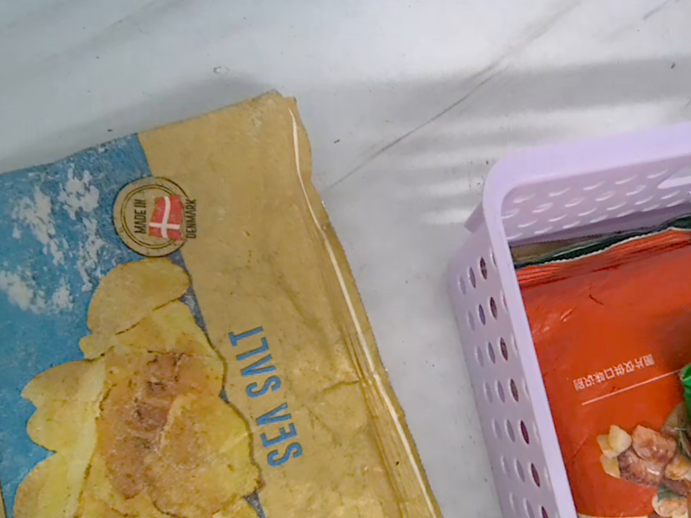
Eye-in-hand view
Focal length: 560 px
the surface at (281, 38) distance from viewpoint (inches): 10.6
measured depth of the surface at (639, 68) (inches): 11.4
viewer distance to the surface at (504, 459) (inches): 8.5
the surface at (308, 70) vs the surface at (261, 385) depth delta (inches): 2.0
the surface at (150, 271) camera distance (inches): 8.9
